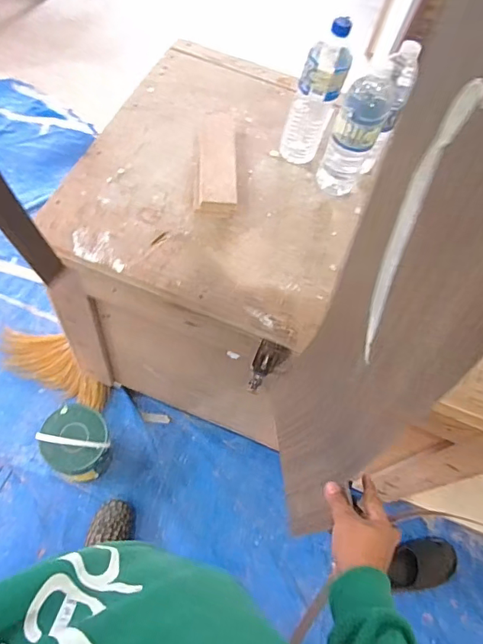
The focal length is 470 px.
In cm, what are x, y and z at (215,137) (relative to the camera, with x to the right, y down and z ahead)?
(-5.3, -36.5, 92.1)

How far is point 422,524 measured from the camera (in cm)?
136.7

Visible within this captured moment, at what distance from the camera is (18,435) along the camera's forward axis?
4.439 feet

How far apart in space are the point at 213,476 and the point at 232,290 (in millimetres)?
774

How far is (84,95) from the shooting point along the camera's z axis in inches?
77.64

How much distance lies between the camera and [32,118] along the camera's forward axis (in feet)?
6.17

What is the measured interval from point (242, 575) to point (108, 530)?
0.38 meters

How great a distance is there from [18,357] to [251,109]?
1.02 m

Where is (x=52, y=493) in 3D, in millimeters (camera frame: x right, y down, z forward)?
(-529, 477, 1276)

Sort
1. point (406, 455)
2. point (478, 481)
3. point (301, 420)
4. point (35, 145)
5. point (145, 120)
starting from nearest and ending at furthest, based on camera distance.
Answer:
point (301, 420) < point (145, 120) < point (406, 455) < point (478, 481) < point (35, 145)

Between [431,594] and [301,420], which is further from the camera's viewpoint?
[431,594]

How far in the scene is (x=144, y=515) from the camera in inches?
51.48

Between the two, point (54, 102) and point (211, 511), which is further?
point (54, 102)

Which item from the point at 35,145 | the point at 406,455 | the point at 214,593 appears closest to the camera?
the point at 214,593

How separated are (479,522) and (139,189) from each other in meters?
1.31

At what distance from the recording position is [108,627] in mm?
257

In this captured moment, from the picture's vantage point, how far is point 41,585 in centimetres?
26.2

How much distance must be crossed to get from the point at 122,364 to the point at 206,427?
391 millimetres

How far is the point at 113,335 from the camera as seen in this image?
42.42 inches

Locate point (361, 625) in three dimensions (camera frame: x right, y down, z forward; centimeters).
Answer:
(11.6, 29.6, 46.7)

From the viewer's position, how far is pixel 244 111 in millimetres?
1034

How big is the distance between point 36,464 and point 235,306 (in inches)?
34.98
